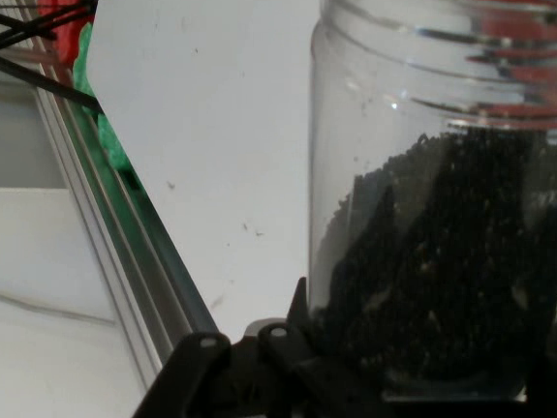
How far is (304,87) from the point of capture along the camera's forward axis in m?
0.378

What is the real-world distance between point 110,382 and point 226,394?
569mm

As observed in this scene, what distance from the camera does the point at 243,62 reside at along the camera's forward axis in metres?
0.439

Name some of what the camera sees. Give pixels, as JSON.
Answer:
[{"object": "jar", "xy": [448, 213]}]

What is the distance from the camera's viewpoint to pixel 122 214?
75.6 centimetres

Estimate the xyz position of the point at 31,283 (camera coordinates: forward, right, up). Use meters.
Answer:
(0.707, -0.294, -0.088)

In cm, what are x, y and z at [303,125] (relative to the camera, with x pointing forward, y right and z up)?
(37.9, 1.6, 5.5)

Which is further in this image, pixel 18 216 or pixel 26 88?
pixel 26 88

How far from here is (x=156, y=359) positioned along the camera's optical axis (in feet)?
1.972

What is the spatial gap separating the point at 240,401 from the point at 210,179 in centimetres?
37.0

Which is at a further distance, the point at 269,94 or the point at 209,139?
the point at 209,139

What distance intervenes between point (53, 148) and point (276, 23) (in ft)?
1.970

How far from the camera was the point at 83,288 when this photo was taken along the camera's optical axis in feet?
2.389

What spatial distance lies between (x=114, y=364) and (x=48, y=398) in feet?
0.256

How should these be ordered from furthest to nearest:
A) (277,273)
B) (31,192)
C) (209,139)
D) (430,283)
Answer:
(31,192) > (209,139) > (277,273) > (430,283)

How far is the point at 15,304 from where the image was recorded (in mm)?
676

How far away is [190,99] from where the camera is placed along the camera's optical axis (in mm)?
512

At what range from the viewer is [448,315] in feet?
0.394
